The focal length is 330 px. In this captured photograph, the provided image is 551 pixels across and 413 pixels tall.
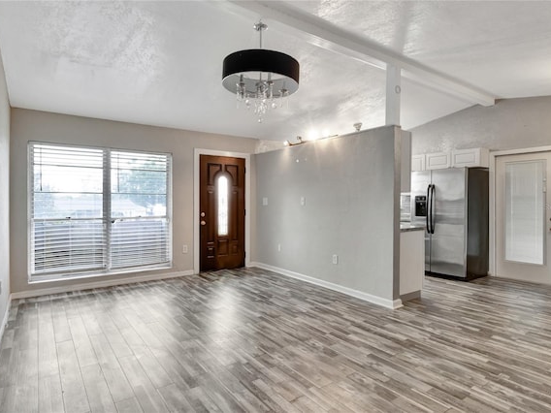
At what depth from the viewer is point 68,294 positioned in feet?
15.0

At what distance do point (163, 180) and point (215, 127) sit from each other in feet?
4.30

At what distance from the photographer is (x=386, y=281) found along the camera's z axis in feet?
13.7

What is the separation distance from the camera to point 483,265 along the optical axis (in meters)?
5.81

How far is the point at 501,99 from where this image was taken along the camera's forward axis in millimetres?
5677

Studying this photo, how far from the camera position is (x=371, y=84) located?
16.0 feet

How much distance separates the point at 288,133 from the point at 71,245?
423 cm

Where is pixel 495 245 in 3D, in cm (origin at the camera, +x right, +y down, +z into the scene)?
(386, 69, 586)

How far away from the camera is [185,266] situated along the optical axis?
5.80m

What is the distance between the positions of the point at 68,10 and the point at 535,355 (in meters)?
4.99

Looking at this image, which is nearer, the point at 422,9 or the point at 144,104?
the point at 422,9

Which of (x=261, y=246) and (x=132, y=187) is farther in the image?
(x=261, y=246)

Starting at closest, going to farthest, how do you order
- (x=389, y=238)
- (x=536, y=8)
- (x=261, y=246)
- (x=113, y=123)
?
(x=536, y=8) → (x=389, y=238) → (x=113, y=123) → (x=261, y=246)

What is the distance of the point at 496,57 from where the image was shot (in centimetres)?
391

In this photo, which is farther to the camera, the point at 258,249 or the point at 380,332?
the point at 258,249

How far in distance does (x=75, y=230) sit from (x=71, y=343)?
228cm

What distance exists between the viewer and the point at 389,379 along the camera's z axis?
246 cm

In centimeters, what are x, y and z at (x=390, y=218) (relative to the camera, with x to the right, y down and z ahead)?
(143, 15, 413)

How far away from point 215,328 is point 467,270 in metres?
4.29

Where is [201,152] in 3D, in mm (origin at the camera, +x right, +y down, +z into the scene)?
(-1356, -982, 5945)

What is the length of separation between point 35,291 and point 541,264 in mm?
7642

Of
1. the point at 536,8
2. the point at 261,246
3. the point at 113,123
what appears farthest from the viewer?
the point at 261,246

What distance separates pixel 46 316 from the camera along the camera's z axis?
3691 millimetres
